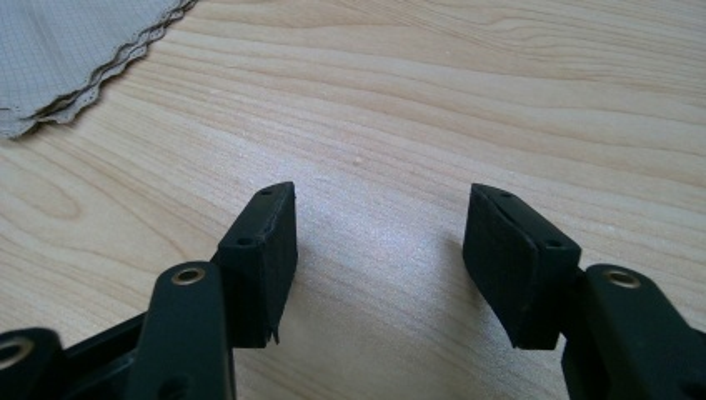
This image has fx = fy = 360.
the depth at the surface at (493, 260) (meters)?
0.079 meters
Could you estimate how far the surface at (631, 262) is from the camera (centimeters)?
10.8 centimeters
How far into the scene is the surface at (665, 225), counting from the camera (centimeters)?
11.4 centimeters
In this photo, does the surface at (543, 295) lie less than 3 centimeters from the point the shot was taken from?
Nope
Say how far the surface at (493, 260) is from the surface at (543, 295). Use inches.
0.6 inches
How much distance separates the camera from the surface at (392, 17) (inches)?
6.5 inches
